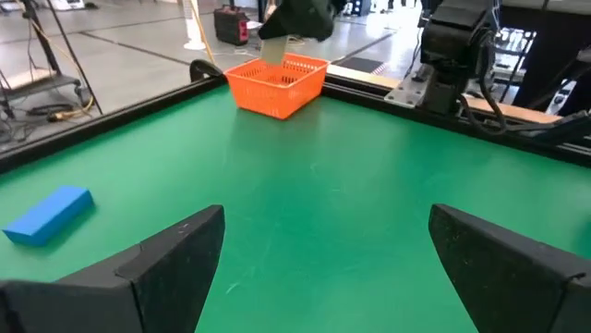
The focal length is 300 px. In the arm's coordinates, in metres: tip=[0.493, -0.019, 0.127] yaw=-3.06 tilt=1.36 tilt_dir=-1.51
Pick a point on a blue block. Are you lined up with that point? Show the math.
Blue block: pixel (31, 229)
Where the gripper would land if lowered vertically: below the image
Error right in the image ≈ -0.220 m
Error up in the image ≈ 0.095 m
Image right, in the arm's axes = (cos(yaw), sin(yaw)) = (cos(-3.06), sin(-3.06)) = (-0.997, -0.082)
Image up, in the arm's axes = (-sin(yaw), cos(yaw)) = (0.082, -0.997)
Move = error right × image right + error up × image up = -0.220 × (-0.997, -0.082) + 0.095 × (0.082, -0.997) = (0.227, -0.077) m
New position = tip + move = (0.493, -0.019) + (0.227, -0.077) = (0.720, -0.096) m
Distance to move = √(0.227² + (-0.077)²) = 0.240 m
Lined up (within 0.02 m)? 0.240 ≥ 0.02, so no
